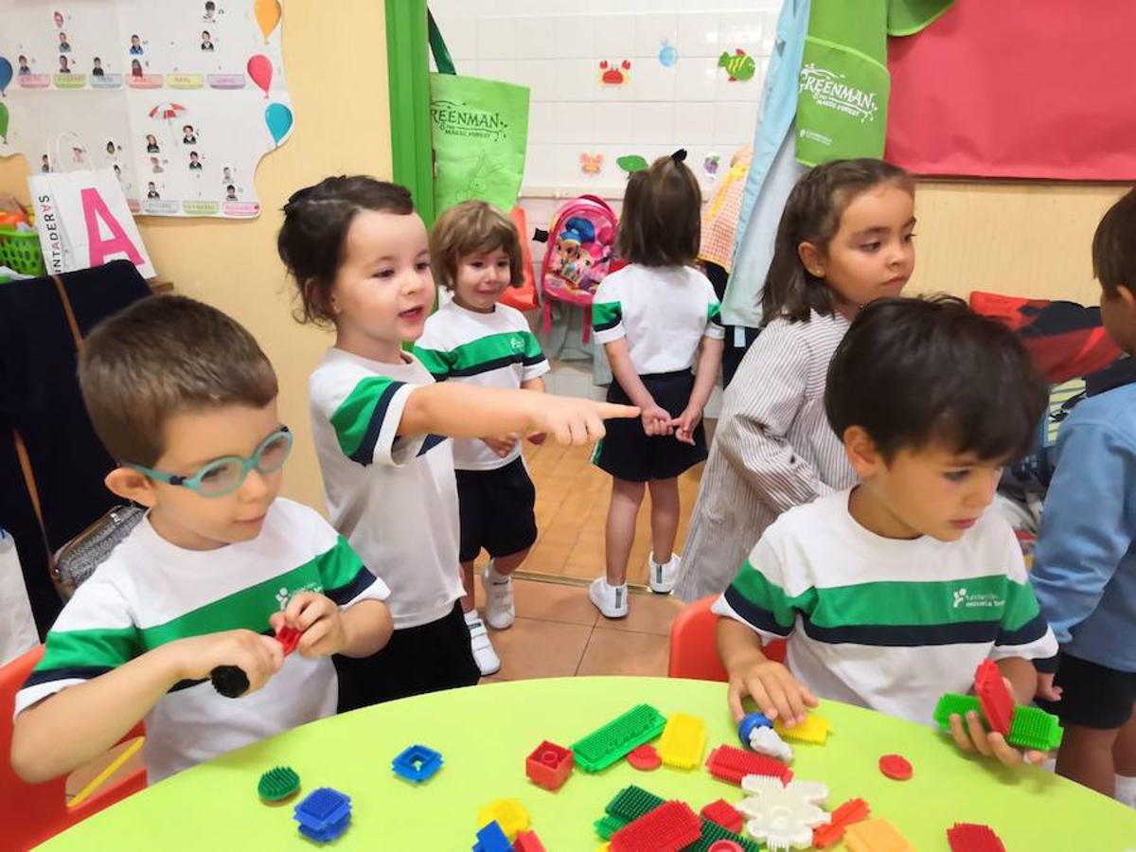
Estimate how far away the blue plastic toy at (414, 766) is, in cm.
82.2
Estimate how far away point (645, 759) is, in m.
0.841
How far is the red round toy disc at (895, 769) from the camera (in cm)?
83.2
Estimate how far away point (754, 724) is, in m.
0.872
